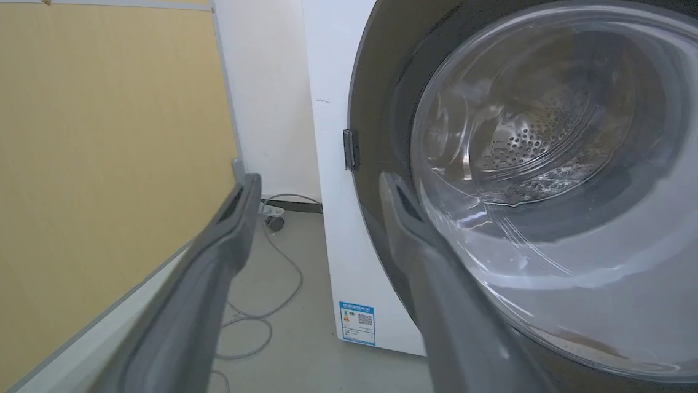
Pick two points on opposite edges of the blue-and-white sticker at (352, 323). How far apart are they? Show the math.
Real size ≈ 6.7 cm
Opposite edges: (341, 323), (374, 323)
Size in the image = 374 - 341 = 33 px
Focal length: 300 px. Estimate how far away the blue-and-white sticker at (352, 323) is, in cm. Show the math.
Depth = focal length * real size / size in the image = 300 * 6.7 / 33 = 60.9 cm
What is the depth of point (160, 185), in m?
0.847
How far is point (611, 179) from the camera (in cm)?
40.2
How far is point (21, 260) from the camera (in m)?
0.549
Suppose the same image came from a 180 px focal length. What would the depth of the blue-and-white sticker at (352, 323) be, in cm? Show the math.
Depth = focal length * real size / size in the image = 180 * 6.7 / 33 = 36.5 cm
